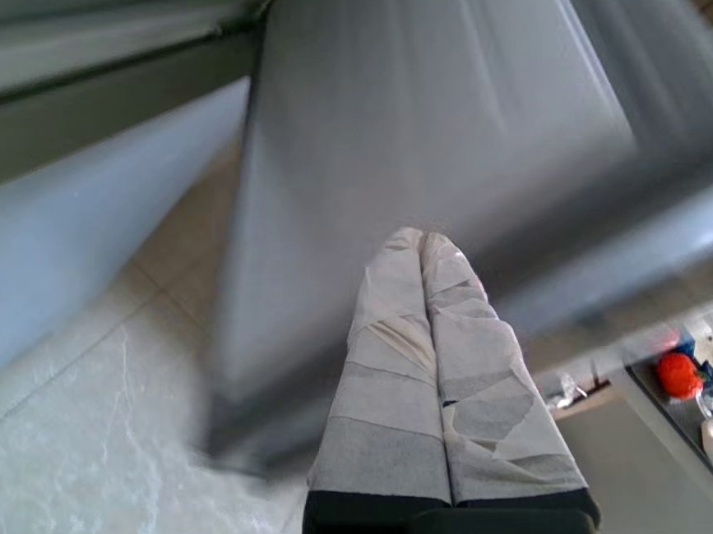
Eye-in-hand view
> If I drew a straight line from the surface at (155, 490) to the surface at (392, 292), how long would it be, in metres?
about 1.098 metres
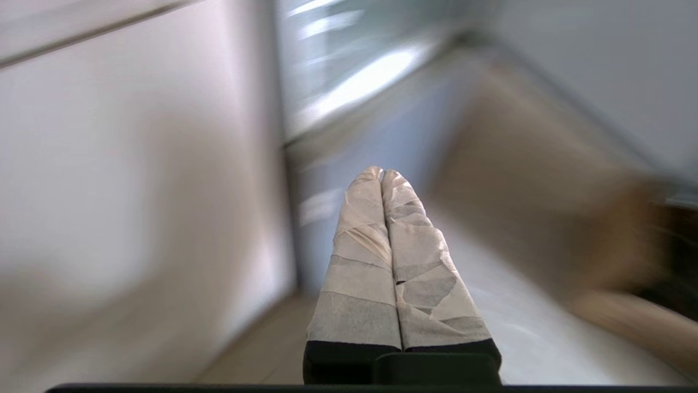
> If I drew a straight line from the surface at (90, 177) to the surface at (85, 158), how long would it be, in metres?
about 0.024 metres
